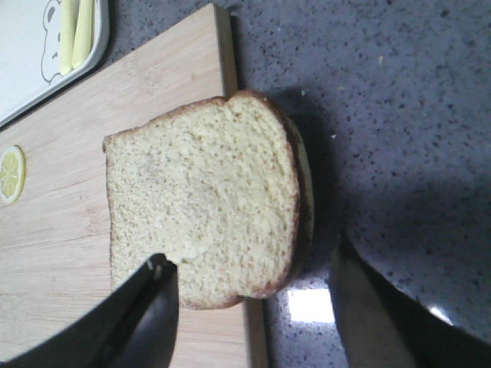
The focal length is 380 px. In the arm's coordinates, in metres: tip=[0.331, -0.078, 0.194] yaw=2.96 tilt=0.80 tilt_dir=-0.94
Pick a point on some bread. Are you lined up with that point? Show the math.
Bread: pixel (210, 187)
Where the gripper would land if lowered vertically: (357, 261)
Offset right in the image ≈ -0.064 m
Offset up in the image ≈ 0.039 m
Image right, in the arm's axes = (cos(yaw), sin(yaw)) = (cos(2.96), sin(2.96)) = (-0.984, 0.181)
Image up, in the arm's axes = (-sin(yaw), cos(yaw)) = (-0.181, -0.984)
Move = offset right * image right + offset up * image up = -0.064 * (-0.984, 0.181) + 0.039 * (-0.181, -0.984) = (0.056, -0.050) m
Goal = tip + move = (0.331, -0.078) + (0.056, -0.050) = (0.387, -0.128) m
Length of the move = sqrt(0.056^2 + (-0.050)^2) = 0.075 m
Lined up (within 0.02 m)? 0.075 >= 0.02, so no
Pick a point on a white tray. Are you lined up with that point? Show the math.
White tray: pixel (31, 77)
Where the gripper would land if lowered vertically: (357, 261)
Offset right in the image ≈ -0.349 m
Offset up in the image ≈ 0.189 m
Image right, in the arm's axes = (cos(yaw), sin(yaw)) = (cos(2.96), sin(2.96)) = (-0.984, 0.181)
Image up, in the arm's axes = (-sin(yaw), cos(yaw)) = (-0.181, -0.984)
Move = offset right * image right + offset up * image up = -0.349 * (-0.984, 0.181) + 0.189 * (-0.181, -0.984) = (0.309, -0.249) m
Goal = tip + move = (0.331, -0.078) + (0.309, -0.249) = (0.640, -0.327) m
Length of the move = sqrt(0.309^2 + (-0.249)^2) = 0.397 m
Lined up (within 0.02 m)? 0.397 >= 0.02, so no
